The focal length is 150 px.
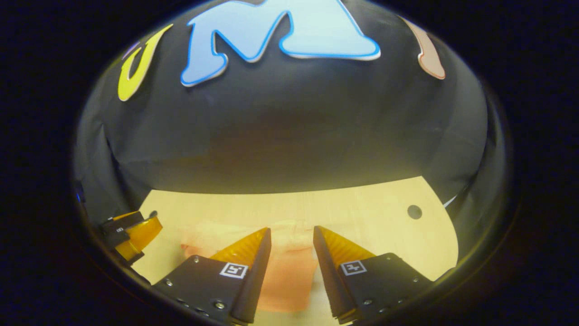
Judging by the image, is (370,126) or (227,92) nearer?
(227,92)

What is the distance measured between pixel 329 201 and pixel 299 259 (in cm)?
20.7

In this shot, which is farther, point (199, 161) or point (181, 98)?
point (199, 161)

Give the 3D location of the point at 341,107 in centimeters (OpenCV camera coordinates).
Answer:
(10.3, -14.1, 24.4)

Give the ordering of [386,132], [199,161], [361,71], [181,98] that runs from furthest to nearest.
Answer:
[199,161] > [386,132] > [181,98] > [361,71]

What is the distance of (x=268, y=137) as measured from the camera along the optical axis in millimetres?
298

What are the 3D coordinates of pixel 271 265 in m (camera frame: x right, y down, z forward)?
(-0.034, 0.230, 0.262)

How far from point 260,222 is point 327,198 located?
8.13 inches

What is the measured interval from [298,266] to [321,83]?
1.340 ft

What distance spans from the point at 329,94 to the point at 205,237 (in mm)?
479

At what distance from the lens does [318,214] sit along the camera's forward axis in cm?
37.6

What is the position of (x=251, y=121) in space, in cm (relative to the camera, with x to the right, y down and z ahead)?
(-6.9, -11.3, 26.7)

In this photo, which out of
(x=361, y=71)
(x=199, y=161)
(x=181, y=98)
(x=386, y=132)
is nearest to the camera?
(x=361, y=71)

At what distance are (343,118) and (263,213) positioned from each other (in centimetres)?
33.5

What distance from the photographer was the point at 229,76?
0.636 ft

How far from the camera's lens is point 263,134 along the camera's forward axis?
11.47 inches

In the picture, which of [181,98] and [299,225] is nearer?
[181,98]

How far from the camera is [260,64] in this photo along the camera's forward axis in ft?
0.596

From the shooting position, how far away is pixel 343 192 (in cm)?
43.4

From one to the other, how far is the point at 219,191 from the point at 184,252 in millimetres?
258

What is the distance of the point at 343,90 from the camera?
0.717 feet

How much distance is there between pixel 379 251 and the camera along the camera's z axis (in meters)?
0.248

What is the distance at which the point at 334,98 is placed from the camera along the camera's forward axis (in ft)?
0.759
